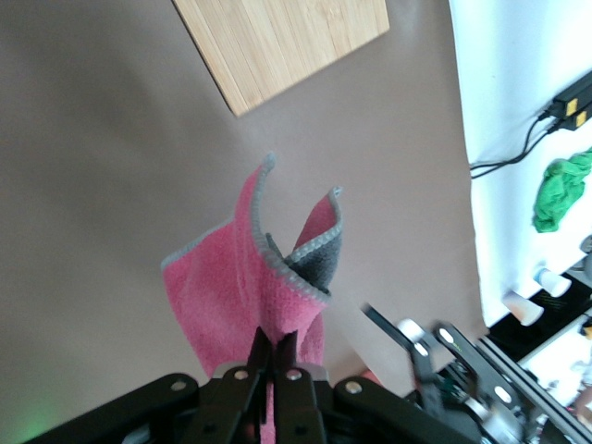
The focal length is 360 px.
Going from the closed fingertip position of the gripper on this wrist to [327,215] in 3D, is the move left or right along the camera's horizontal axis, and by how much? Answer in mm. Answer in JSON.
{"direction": "right", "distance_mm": 24}

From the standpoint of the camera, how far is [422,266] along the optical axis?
81.4 centimetres

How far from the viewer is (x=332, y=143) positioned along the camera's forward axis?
543 mm

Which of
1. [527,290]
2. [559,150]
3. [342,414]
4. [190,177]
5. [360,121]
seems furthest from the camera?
[527,290]

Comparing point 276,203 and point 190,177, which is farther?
point 276,203

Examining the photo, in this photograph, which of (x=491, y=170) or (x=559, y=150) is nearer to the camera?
(x=491, y=170)

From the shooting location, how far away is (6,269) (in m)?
0.44

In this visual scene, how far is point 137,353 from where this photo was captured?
0.58 meters

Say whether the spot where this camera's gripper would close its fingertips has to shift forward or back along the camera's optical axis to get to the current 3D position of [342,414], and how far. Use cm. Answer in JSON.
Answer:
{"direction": "back", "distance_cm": 5.7}

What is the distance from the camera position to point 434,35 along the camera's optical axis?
519 millimetres

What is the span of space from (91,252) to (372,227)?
0.46m

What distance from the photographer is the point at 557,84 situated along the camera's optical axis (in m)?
0.69

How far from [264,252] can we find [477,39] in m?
0.59

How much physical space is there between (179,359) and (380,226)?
0.44 m

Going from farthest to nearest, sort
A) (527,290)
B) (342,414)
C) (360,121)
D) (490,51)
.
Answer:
(527,290) → (490,51) → (360,121) → (342,414)

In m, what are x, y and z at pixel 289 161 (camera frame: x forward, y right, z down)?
(0.528, -0.013, -0.095)

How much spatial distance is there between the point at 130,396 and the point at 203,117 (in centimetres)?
39.2

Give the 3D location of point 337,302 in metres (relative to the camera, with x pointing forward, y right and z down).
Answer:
(0.748, 0.080, 0.159)

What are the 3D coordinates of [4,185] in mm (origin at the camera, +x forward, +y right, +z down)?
(393, -326, -45)

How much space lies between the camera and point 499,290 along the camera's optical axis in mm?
1047

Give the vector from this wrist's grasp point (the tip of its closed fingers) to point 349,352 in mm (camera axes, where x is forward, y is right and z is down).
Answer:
(708, 133, 247)

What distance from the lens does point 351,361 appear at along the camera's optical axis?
2.950ft

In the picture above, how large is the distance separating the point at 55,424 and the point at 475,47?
2.996ft

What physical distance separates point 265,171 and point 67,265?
0.42 meters

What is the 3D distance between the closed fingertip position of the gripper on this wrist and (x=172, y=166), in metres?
0.36

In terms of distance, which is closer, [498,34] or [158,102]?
[158,102]

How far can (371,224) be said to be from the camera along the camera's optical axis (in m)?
0.67
